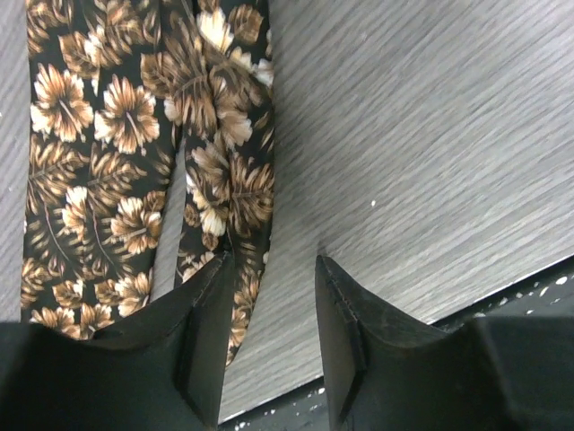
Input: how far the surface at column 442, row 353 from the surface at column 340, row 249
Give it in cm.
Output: 10.6
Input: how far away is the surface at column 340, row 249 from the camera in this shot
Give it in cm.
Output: 14.7
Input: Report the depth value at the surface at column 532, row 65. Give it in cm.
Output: 10.9
